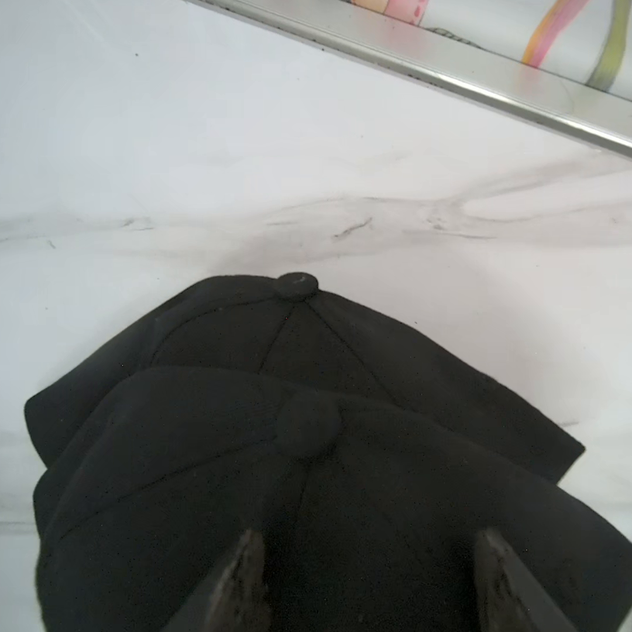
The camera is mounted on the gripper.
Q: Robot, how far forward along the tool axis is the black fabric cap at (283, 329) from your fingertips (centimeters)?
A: Around 5.1 cm to go.
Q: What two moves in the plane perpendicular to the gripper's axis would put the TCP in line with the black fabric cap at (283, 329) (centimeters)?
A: Shift 2.8 cm to the left and 3.1 cm up.
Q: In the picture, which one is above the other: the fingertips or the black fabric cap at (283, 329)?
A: In the picture, the black fabric cap at (283, 329) is above the fingertips.
